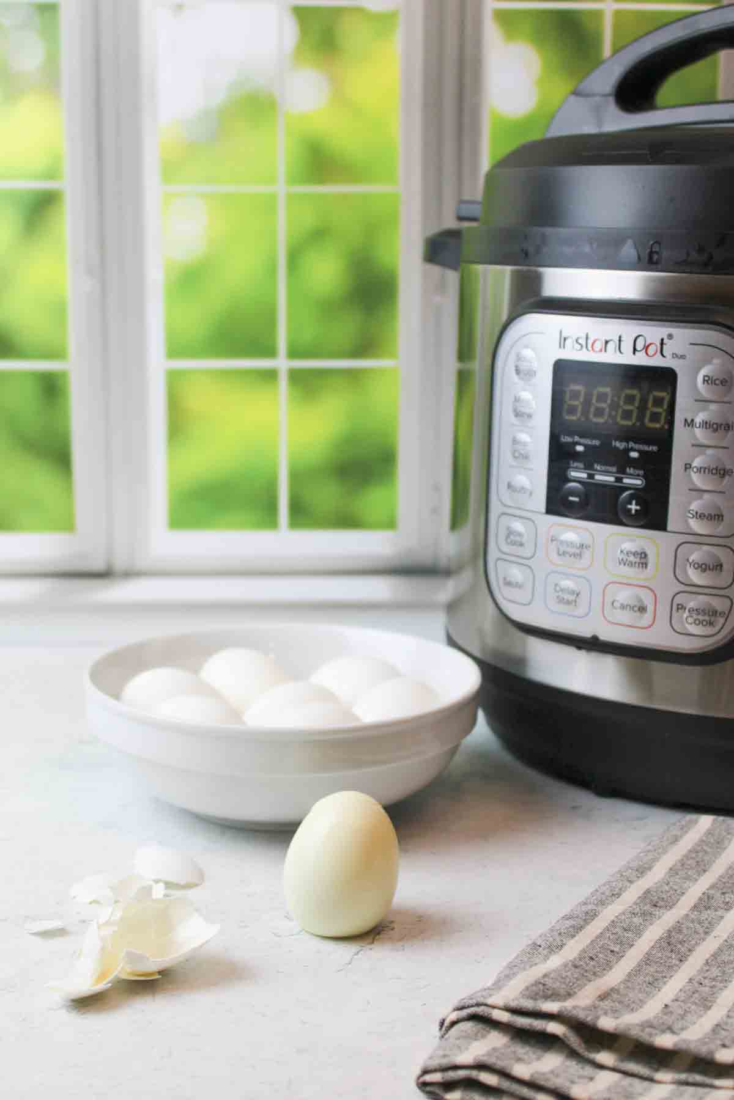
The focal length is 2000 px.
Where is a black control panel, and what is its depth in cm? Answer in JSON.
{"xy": [612, 443], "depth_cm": 92.7}
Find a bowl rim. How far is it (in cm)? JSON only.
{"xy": [279, 731], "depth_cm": 88.3}
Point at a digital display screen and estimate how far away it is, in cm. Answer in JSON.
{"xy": [613, 399], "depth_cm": 92.4}
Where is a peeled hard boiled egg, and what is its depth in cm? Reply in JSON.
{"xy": [341, 866], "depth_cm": 82.0}
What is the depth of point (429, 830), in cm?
95.2
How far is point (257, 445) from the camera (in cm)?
134.3
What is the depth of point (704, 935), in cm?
81.4
